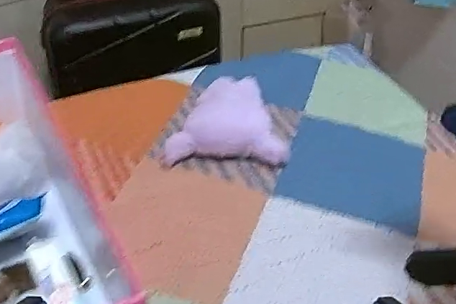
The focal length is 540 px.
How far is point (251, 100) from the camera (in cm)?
47.6
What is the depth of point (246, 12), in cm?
131.5
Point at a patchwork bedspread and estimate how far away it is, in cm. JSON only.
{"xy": [260, 265], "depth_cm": 38.0}
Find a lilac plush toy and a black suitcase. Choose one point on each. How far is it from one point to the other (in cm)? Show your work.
Lilac plush toy: at (228, 122), depth ≈ 44.2 cm
Black suitcase: at (100, 38), depth ≈ 97.8 cm
Gap across the image ≈ 30.7 cm
Depth gap = 97.8 - 44.2 = 53.6 cm
Total distance = sqrt(gap across the image^2 + depth gap^2) = sqrt(30.7^2 + 53.6^2) = 61.8 cm
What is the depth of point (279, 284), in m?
0.368
